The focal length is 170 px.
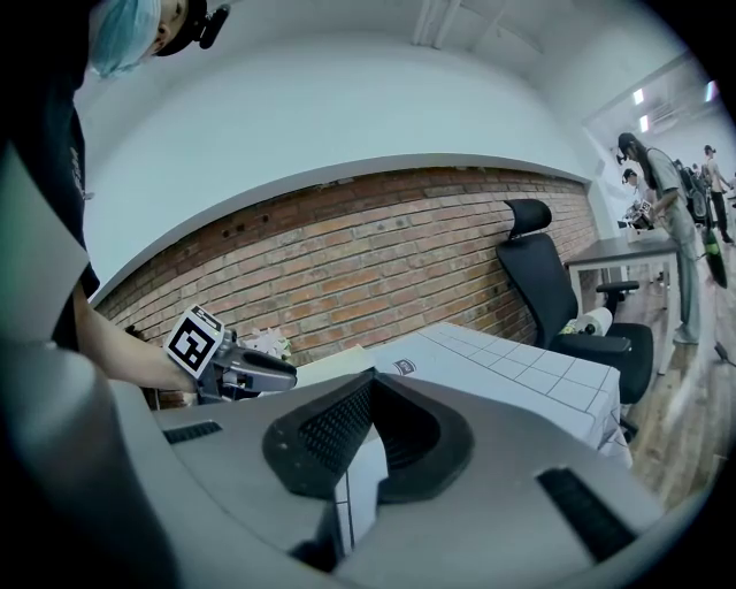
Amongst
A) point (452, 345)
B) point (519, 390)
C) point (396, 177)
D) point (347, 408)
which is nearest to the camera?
point (347, 408)

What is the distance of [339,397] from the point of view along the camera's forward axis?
0.237 ft

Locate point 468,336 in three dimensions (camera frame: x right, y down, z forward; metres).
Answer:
(0.306, 0.141, 0.486)

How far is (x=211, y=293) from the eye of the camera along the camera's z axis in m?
0.599

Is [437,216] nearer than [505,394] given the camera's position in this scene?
No

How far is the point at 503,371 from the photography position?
0.278 meters

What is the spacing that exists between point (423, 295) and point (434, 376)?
404 mm

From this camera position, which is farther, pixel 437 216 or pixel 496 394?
pixel 437 216

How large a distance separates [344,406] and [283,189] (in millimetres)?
743

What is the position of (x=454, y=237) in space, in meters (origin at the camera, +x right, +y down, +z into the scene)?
(0.393, -0.246, 0.737)

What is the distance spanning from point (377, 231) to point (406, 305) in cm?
32.5

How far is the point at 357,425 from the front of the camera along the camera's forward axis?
0.258 ft

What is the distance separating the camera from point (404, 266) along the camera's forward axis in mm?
702

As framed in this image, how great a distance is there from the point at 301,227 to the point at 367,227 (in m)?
0.267

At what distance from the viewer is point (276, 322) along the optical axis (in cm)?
63.4

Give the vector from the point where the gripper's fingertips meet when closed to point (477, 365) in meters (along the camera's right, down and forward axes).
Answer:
(0.248, 0.113, 0.227)

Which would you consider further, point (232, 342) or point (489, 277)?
point (489, 277)

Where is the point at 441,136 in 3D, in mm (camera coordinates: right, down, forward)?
(321, -696, 596)

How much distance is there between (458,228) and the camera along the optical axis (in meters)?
0.742

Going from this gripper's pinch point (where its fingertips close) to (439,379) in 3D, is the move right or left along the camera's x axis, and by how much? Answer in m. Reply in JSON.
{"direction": "right", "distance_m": 0.161}

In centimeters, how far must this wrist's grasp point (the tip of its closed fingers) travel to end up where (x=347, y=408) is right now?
3.4

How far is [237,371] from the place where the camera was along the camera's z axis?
0.189 m

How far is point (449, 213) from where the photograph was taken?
0.738m

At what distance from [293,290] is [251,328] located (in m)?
0.243

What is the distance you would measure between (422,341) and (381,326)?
0.581 ft

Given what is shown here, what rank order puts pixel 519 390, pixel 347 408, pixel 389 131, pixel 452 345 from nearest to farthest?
1. pixel 347 408
2. pixel 519 390
3. pixel 452 345
4. pixel 389 131

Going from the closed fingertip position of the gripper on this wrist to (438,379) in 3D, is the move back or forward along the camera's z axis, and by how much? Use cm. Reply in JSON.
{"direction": "forward", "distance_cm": 23.6}
